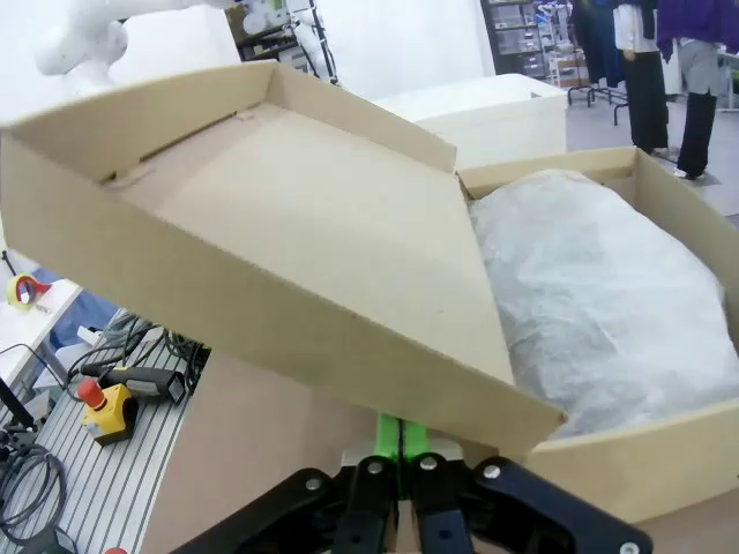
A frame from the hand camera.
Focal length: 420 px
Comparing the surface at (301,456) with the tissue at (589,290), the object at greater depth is the surface at (301,456).
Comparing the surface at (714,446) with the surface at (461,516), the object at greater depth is the surface at (714,446).
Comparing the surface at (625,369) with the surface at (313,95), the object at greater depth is the surface at (313,95).
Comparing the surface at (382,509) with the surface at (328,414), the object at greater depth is the surface at (328,414).
